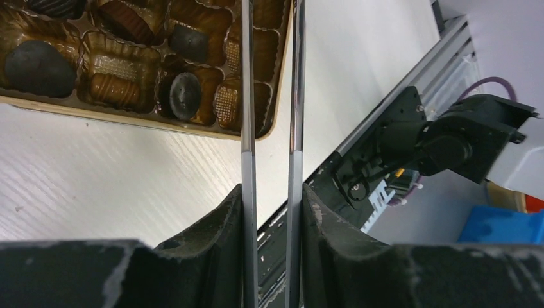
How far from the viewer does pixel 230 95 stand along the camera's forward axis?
0.213m

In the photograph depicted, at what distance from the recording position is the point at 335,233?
0.083m

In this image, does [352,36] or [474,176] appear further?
[352,36]

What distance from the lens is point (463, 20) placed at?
49.2 cm

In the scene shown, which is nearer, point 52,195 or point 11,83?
point 11,83

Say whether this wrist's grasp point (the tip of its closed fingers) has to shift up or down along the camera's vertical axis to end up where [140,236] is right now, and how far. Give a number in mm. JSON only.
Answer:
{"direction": "down", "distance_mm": 49}

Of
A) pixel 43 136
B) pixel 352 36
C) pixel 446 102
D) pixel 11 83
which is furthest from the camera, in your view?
pixel 446 102

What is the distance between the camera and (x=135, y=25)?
184mm

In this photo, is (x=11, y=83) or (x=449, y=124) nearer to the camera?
(x=11, y=83)

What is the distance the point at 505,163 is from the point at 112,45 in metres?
0.332

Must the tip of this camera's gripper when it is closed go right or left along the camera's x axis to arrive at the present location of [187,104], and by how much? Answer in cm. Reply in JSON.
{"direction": "left", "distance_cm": 6.4}

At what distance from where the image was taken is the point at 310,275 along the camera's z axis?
3.21 inches

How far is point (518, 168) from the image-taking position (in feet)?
0.798

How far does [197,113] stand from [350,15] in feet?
0.796

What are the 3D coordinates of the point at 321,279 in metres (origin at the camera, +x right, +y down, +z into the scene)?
(0.010, 0.029, 0.063)

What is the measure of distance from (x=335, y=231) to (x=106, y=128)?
0.648ft

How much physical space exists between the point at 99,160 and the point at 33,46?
8.4cm

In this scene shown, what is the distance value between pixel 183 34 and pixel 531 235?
0.613 metres

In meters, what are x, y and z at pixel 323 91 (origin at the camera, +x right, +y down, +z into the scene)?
(0.055, -0.075, 0.325)

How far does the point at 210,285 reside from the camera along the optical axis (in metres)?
0.055

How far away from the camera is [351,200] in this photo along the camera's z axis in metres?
0.356

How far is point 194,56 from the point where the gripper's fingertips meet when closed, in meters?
0.118

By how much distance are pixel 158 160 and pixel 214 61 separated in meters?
0.095

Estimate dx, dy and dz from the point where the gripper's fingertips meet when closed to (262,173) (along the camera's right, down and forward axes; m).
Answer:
(-0.012, 0.001, 0.140)

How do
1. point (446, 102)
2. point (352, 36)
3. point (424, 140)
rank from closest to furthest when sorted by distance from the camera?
point (424, 140)
point (352, 36)
point (446, 102)

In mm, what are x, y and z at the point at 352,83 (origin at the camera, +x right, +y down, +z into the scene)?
(96, -91, 350)

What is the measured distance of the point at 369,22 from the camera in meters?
0.359
